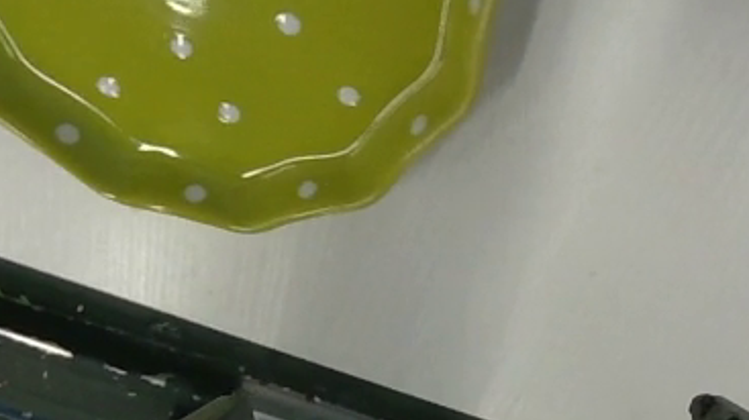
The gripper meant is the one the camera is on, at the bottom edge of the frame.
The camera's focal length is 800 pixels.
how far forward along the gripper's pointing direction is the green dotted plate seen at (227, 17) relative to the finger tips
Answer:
Approx. 14.9 cm.
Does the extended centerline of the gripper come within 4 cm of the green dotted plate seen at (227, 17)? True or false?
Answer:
false
